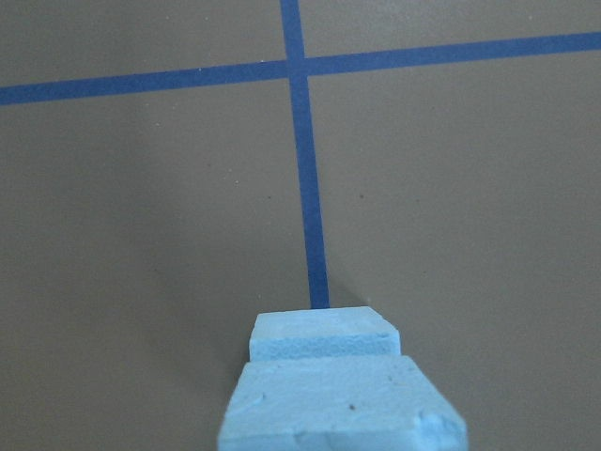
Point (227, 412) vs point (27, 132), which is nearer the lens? point (227, 412)
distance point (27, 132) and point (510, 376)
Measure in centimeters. 28.3 centimeters
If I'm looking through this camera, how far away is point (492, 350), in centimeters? 22.8 centimeters
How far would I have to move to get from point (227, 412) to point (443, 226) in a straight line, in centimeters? 15.9 centimeters
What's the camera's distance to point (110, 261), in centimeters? 22.6 centimeters
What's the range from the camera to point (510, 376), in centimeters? 22.7 centimeters
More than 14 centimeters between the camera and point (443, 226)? yes
